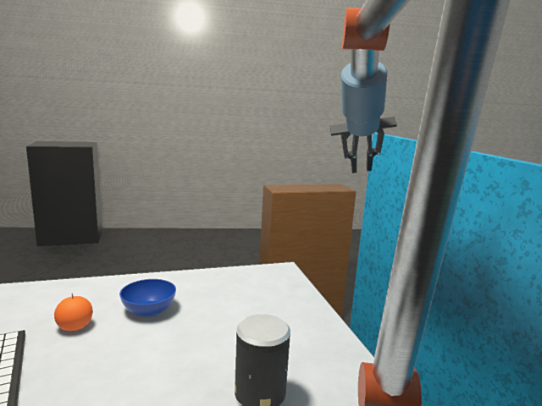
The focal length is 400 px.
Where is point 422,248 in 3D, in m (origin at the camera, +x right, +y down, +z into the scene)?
(0.130, 0.039, 0.345)

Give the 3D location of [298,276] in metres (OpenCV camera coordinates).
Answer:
(0.066, 0.176, 0.958)

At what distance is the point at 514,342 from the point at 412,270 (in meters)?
0.41

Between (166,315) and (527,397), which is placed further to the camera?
(166,315)

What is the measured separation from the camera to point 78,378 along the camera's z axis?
1.922ft

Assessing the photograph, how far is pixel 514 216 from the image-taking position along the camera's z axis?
62.8cm

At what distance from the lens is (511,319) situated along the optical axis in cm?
63.9

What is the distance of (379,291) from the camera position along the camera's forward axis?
100.5 cm

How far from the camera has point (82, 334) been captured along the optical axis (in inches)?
27.14

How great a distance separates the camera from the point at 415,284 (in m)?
0.36

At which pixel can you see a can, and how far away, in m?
(262, 360), 0.517 m

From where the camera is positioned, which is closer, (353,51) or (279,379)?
(279,379)

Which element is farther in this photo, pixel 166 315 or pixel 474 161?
pixel 166 315

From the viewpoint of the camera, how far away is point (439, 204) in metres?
0.33

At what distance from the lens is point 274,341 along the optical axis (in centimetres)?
51.7

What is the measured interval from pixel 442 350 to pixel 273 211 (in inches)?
50.22

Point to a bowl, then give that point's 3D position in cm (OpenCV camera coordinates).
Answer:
(147,295), at (-24.9, 18.7, 80.7)

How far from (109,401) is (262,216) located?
5.339 feet

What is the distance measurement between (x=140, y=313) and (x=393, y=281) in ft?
1.69
